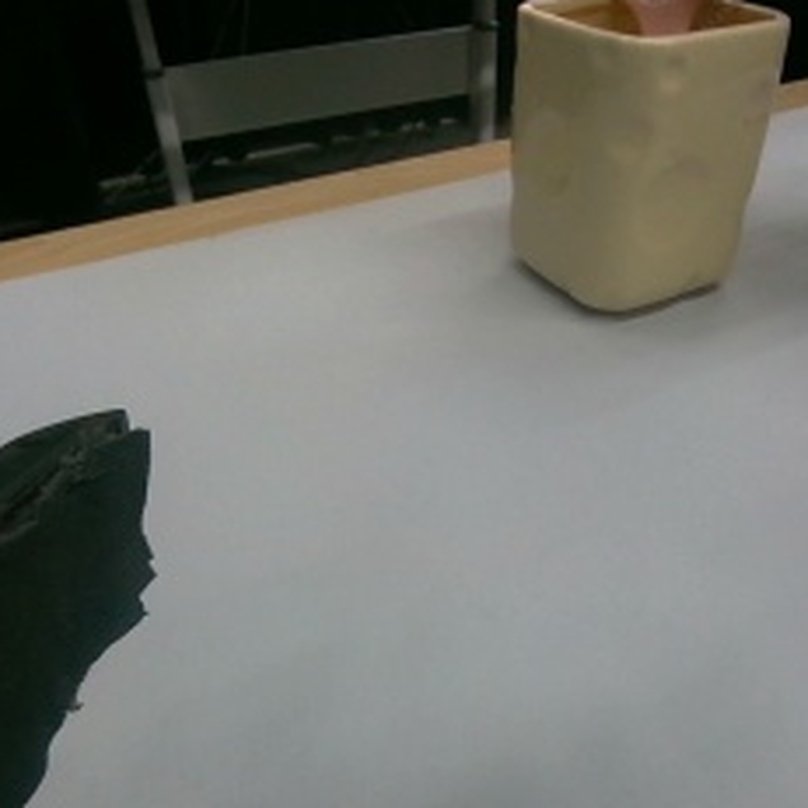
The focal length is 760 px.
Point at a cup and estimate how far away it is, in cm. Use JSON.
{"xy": [641, 110], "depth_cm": 26.6}
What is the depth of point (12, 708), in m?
0.07
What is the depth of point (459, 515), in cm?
23.6
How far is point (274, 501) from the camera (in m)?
0.24
